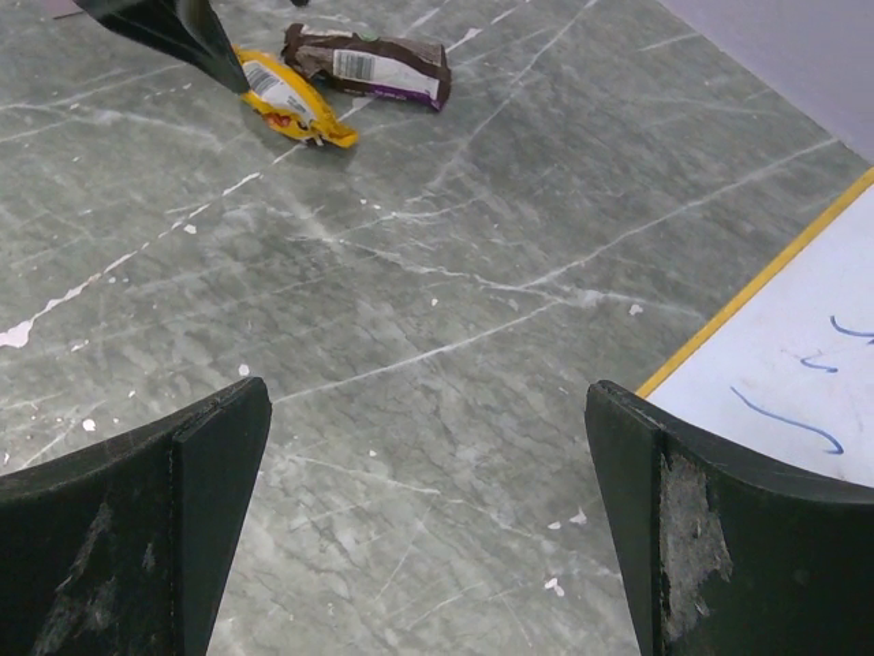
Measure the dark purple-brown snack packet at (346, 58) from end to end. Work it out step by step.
True span ≈ 13.0 cm
Endpoints: (284, 46), (451, 80)
Apparent span = √((451 − 284)² + (80 − 46)²) = 170 px
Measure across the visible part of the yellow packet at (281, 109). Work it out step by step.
True span ≈ 4.1 cm
Endpoints: (267, 124), (307, 83)
Apparent span = √((307 − 267)² + (124 − 83)²) = 57 px
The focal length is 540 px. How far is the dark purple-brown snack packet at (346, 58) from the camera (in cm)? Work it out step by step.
Depth = focal length × true span / apparent span = 540 × 13.0 / 170 = 41.3 cm
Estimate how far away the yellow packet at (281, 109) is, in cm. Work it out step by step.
Depth = focal length × true span / apparent span = 540 × 4.1 / 57 = 38.8 cm
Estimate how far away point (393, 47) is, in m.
0.41
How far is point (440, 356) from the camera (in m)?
0.35
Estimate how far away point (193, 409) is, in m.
0.11
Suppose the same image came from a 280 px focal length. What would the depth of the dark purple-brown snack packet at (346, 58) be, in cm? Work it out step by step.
Depth = focal length × true span / apparent span = 280 × 13.0 / 170 = 21.4 cm
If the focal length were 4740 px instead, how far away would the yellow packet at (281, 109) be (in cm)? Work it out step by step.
Depth = focal length × true span / apparent span = 4740 × 4.1 / 57 = 340.9 cm
